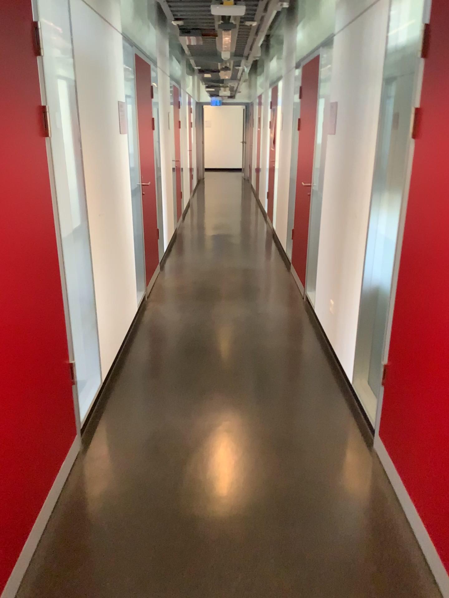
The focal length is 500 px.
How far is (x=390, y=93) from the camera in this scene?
2.44 metres

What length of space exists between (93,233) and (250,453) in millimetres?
1454

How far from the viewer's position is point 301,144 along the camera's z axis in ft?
15.5

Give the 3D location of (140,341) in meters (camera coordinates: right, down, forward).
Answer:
(-0.64, 0.37, 3.80)

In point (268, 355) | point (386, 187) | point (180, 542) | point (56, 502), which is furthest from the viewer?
point (268, 355)

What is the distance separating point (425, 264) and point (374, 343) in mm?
911

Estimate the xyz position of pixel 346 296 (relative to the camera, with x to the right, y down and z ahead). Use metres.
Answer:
(0.79, 0.03, 3.19)

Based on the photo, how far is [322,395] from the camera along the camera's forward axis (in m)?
3.00

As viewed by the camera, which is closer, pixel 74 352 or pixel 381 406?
pixel 381 406

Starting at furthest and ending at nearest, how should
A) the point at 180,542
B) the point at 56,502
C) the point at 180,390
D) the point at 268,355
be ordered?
the point at 268,355, the point at 180,390, the point at 56,502, the point at 180,542

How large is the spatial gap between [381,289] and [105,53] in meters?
2.17

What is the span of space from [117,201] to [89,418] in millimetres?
1475

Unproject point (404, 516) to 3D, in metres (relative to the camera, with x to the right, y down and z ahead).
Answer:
(0.74, 0.91, 2.02)

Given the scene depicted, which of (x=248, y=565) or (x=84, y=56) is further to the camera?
(x=84, y=56)

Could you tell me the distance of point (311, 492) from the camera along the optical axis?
2207 mm

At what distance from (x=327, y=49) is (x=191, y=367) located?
2535 mm

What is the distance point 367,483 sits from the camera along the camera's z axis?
2.26 meters

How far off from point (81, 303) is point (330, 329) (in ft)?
5.99

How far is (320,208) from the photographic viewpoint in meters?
3.88

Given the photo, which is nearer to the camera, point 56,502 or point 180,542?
point 180,542

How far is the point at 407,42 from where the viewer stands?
7.67ft

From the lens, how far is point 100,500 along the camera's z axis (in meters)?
2.17

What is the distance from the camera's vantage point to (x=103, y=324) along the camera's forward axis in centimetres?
305
